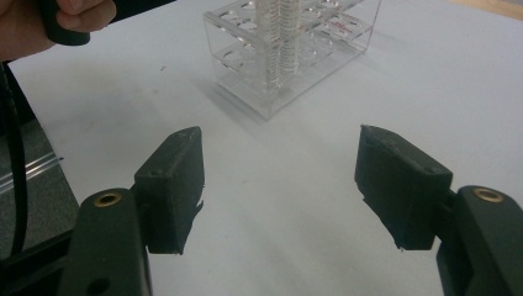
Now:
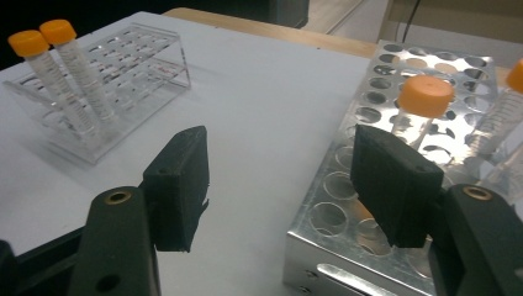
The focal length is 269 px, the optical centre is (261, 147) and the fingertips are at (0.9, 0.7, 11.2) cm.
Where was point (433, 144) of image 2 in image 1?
out of view
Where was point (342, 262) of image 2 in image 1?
out of view
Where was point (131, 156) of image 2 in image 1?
[304, 117]
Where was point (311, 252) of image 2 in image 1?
out of view
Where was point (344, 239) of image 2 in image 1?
out of view
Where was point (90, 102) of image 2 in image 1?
[282, 49]
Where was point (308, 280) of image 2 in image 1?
out of view
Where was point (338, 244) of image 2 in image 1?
out of view
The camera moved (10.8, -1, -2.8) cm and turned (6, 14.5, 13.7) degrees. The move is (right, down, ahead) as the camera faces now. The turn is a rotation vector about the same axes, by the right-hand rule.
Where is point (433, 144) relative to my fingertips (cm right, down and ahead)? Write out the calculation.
Match in image 1: out of view, so can't triangulate
Depth ≈ 17.0 cm
Right of the camera = (x − centre x) × depth / focal length = (433 − 261) × 17.0 / 269 = 10.9 cm
Down from the camera = (y − centre y) × depth / focal length = (144 − 147) × 17.0 / 269 = -0.2 cm
From the fingertips = (right, down, depth) − fingertips = (10.9, -0.2, 17.0) − (0.9, 0.7, 11.2) = (10.0, -0.9, 5.8) cm
Between the fingers? no
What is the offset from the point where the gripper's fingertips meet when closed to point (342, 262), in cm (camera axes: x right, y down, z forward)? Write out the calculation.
Match in image 1: out of view, so can't triangulate
Depth ≈ 12.5 cm
Right of the camera = (x − centre x) × depth / focal length = (342 − 261) × 12.5 / 269 = 3.8 cm
Down from the camera = (y − centre y) × depth / focal length = (262 − 147) × 12.5 / 269 = 5.3 cm
From the fingertips = (right, down, depth) − fingertips = (3.8, 5.3, 12.5) − (0.9, 0.7, 11.2) = (2.9, 4.6, 1.3) cm
Between the fingers? no
